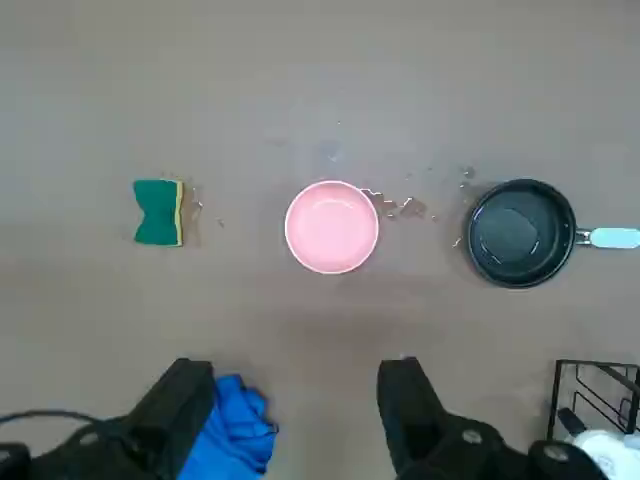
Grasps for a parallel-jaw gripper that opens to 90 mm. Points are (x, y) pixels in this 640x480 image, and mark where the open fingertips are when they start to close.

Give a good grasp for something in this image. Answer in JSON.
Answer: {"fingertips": [[139, 210], [189, 213]]}

